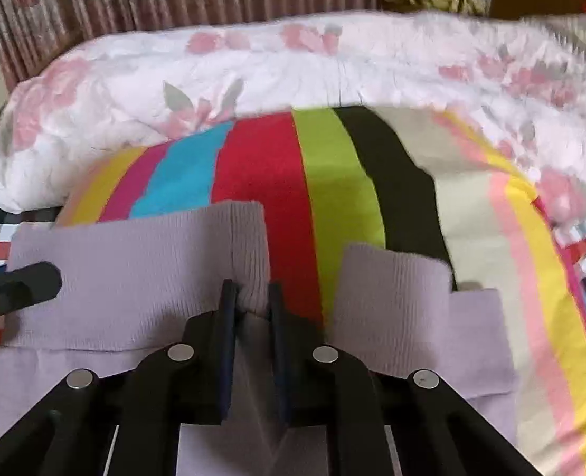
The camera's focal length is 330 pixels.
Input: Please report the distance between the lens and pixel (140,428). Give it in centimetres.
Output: Maybe 5.1 centimetres.
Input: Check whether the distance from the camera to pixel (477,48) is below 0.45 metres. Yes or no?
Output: No.
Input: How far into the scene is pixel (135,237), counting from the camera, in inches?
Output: Around 5.2 inches.
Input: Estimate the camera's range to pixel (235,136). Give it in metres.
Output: Pixel (235,136) sits about 0.279 metres away.
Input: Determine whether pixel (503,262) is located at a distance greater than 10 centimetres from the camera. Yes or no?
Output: Yes.
